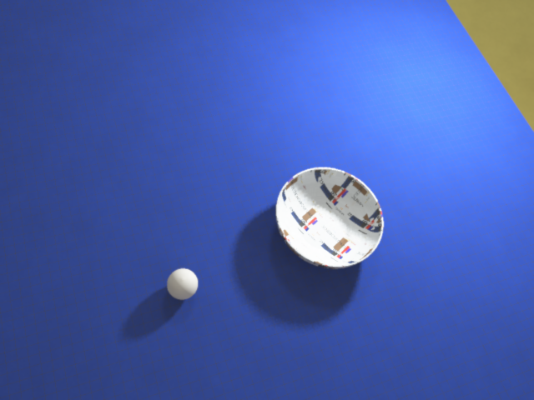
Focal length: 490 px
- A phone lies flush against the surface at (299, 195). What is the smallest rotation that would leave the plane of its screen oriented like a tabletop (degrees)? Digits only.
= 35
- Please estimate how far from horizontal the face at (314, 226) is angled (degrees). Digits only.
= 0
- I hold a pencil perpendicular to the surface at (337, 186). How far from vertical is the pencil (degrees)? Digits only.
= 45
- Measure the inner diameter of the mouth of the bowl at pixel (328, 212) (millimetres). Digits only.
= 152
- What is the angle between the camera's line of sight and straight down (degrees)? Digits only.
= 29
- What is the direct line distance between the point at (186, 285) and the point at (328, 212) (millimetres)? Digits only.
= 246
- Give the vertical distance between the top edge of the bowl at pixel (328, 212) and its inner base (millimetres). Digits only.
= 42
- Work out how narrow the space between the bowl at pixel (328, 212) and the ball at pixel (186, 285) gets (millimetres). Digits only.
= 128
